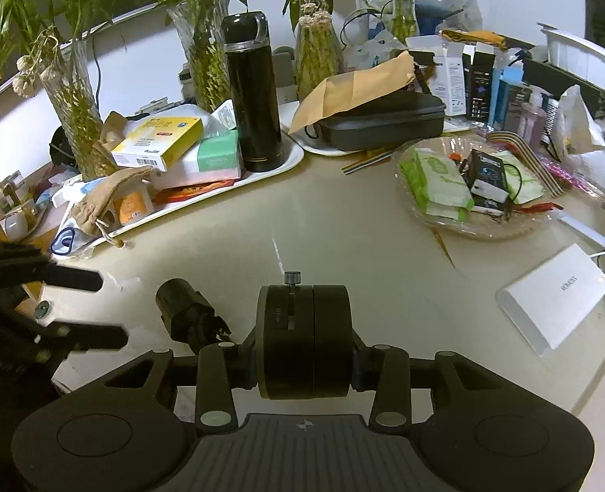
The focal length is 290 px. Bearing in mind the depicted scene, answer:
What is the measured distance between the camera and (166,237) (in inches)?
14.24

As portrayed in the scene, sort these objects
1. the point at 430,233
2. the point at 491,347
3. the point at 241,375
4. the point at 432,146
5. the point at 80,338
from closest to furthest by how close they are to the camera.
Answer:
the point at 241,375, the point at 80,338, the point at 491,347, the point at 430,233, the point at 432,146

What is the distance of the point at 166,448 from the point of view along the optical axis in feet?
0.135

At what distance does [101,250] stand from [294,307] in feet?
1.240

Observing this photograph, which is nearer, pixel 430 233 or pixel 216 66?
pixel 430 233

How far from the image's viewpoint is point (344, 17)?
890 mm

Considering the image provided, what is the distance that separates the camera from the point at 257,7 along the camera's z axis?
78.5cm

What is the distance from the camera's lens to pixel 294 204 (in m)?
0.383

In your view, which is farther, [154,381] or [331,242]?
[331,242]

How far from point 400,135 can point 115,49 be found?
96.2 cm

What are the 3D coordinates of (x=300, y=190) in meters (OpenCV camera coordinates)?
(-0.003, -0.075, 0.405)

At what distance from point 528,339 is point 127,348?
38.3 cm

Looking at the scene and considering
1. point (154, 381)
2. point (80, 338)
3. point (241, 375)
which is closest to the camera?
point (154, 381)

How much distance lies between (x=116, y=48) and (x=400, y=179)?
1003 mm

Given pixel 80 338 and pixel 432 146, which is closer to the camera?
pixel 80 338

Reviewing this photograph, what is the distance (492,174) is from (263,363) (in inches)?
14.08

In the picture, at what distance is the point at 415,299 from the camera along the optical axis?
0.259 metres

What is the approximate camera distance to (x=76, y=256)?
340 mm

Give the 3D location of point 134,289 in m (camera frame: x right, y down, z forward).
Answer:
(-0.194, 0.048, 0.302)

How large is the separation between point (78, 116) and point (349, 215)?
496mm

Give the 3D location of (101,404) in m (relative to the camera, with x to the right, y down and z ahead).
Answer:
(-0.045, 0.035, 0.049)

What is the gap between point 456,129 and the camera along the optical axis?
495 millimetres

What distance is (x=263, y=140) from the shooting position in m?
0.415
